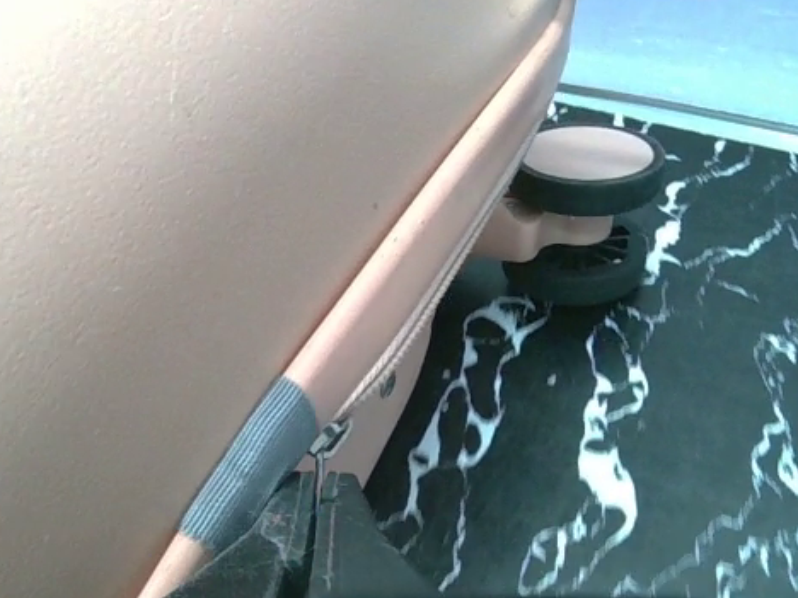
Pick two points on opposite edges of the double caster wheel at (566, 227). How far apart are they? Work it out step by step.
Real size ≈ 6.2 cm
Edge pixels: (552, 302), (586, 125)
Size in the image = √((586 - 552)² + (302 - 125)²) = 180 px
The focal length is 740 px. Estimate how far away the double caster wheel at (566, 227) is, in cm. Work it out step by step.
Depth = focal length · real size / size in the image = 740 · 6.2 / 180 = 25.5 cm
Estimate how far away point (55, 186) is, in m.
0.101
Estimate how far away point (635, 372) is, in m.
0.267
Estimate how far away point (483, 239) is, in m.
0.257
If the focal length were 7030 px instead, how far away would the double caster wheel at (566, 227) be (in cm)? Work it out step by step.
Depth = focal length · real size / size in the image = 7030 · 6.2 / 180 = 242.1 cm
